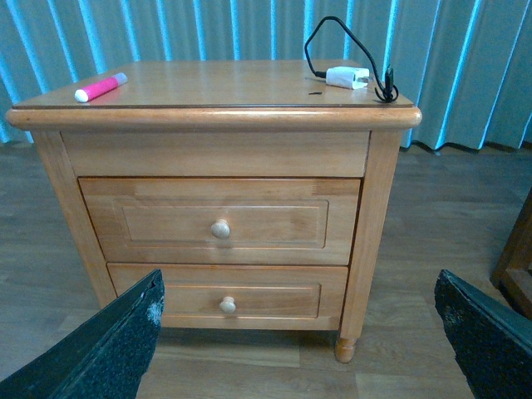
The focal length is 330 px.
Is the gripper more to the left than the drawer at (148, 220) is?
no

gap between jaw tips and the pink marker at (100, 87)? I need it in millimeters.
432 mm

From the fingertips, how far forward (along the gripper axis) is the drawer at (148, 220)? I need it in millimeters.
315 mm

